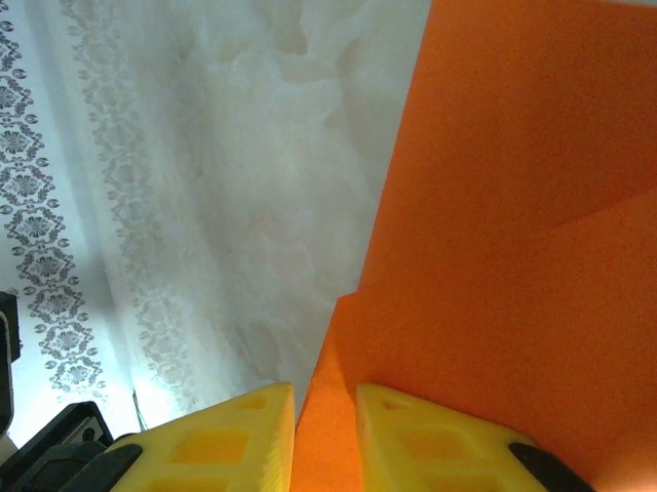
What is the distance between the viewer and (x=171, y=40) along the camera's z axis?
159 mm

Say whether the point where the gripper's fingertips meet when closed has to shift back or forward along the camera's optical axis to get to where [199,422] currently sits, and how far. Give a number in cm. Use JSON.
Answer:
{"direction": "back", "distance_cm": 2.2}

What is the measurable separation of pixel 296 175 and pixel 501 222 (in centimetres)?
6.1

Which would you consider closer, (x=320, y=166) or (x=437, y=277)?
(x=437, y=277)

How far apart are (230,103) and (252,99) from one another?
0.052ft

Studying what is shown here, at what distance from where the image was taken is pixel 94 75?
31.1 centimetres

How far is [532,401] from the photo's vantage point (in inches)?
2.33

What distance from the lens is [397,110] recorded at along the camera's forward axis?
0.074 m

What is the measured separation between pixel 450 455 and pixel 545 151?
0.053 meters

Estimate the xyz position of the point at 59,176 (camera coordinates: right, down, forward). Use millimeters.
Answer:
(-394, -108, 583)

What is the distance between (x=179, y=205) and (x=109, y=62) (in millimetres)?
138

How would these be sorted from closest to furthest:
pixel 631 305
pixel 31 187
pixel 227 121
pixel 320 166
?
pixel 631 305 < pixel 320 166 < pixel 227 121 < pixel 31 187

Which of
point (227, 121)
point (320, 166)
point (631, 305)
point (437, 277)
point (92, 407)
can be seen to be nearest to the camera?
point (631, 305)

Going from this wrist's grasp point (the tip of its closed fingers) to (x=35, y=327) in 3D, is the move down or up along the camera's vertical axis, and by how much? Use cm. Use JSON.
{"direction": "down", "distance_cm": 7.8}

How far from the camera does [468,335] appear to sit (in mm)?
66

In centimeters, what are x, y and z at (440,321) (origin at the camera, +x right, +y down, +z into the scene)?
(1.9, 1.2, 6.9)

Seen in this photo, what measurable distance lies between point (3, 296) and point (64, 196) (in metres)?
0.570

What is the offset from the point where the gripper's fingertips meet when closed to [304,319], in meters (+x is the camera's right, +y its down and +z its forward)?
(-0.008, -0.015, 0.028)

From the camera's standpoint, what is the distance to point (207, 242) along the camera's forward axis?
17.7 centimetres

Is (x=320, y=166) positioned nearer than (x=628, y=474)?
No

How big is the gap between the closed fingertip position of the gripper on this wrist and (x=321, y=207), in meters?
0.046

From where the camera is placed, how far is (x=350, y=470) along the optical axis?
0.099 metres

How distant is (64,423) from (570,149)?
18.0cm

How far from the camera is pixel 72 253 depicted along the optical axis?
603 mm

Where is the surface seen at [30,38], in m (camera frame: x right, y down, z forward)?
(-0.409, -0.291, 0.548)

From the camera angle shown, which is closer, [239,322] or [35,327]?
[239,322]

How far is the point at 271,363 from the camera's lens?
0.491 feet
